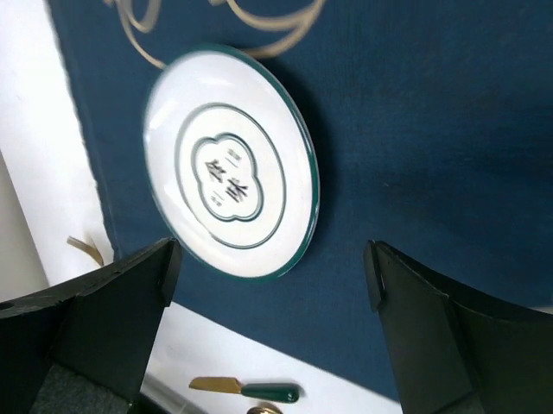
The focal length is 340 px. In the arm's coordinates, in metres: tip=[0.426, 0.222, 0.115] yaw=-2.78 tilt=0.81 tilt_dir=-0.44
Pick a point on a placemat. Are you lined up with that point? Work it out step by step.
Placemat: pixel (425, 98)
Going straight down, the gripper lands at: (355, 200)
Gap right in the image ≈ 0.035 m
Gap up in the image ≈ 0.063 m
Image right, in the arm's axes = (cos(yaw), sin(yaw)) = (cos(-2.78), sin(-2.78)) = (-0.935, -0.354)
Image up, in the arm's axes = (-sin(yaw), cos(yaw)) = (0.354, -0.935)
Move = gap right · image right + gap up · image up = 0.035 · (-0.935, -0.354) + 0.063 · (0.354, -0.935) = (-0.010, -0.071) m
Target = tip + move = (0.426, 0.222) + (-0.010, -0.071) = (0.416, 0.151) m
Distance to move = √((-0.010)² + (-0.071)²) = 0.072 m
Lined up (within 0.02 m)? 0.072 ≥ 0.02, so no
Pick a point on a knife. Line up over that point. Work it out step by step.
Knife: pixel (279, 392)
Going straight down, the gripper lands at: (355, 200)
Gap right in the image ≈ -0.065 m
Gap up in the image ≈ -0.204 m
Image right, in the arm's axes = (cos(yaw), sin(yaw)) = (cos(-2.78), sin(-2.78)) = (-0.935, -0.354)
Image up, in the arm's axes = (-sin(yaw), cos(yaw)) = (0.354, -0.935)
Move = gap right · image right + gap up · image up = -0.065 · (-0.935, -0.354) + (-0.204) · (0.354, -0.935) = (-0.011, 0.214) m
Target = tip + move = (0.426, 0.222) + (-0.011, 0.214) = (0.415, 0.436) m
Distance to move = √((-0.011)² + 0.214²) = 0.214 m
Lined up before moving (within 0.02 m)? 0.214 ≥ 0.02, so no
